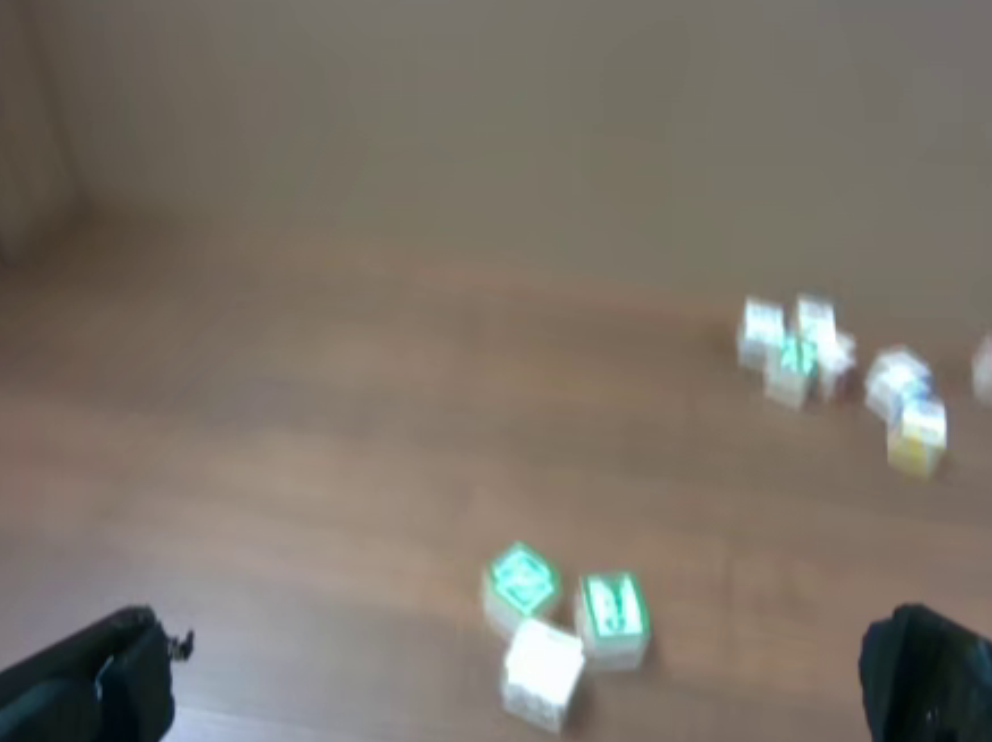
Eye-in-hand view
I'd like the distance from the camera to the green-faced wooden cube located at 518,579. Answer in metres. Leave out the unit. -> 0.377
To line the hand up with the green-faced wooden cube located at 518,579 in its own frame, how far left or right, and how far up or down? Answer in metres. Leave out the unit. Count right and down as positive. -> [-0.005, 0.182]
